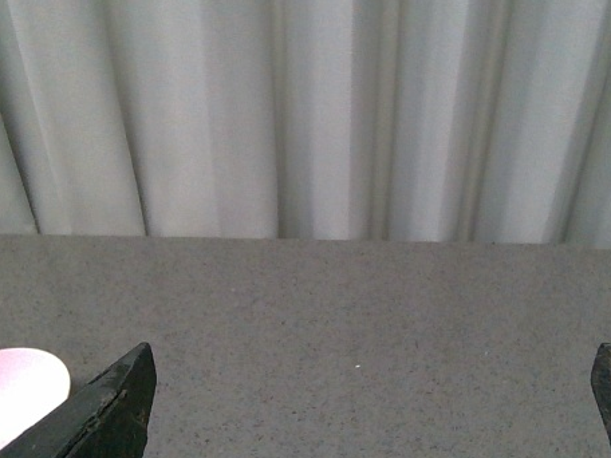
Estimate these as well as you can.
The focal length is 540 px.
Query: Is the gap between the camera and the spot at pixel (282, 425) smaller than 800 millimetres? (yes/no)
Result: yes
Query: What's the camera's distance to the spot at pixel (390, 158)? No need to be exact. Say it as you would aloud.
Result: six hundred ninety-one millimetres
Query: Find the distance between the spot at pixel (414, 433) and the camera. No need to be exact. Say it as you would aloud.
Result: four hundred thirty millimetres
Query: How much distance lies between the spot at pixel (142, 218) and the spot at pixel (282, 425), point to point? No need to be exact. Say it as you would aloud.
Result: three hundred eighty-one millimetres
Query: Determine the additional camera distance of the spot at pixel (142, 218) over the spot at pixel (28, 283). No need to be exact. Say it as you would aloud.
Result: ninety-three millimetres
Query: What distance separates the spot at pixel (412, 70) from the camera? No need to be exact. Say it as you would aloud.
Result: six hundred twenty-five millimetres
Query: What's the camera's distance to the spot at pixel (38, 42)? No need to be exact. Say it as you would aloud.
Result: five hundred sixty-four millimetres
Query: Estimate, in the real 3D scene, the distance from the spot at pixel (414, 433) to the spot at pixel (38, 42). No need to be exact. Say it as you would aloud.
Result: five hundred thirty-four millimetres
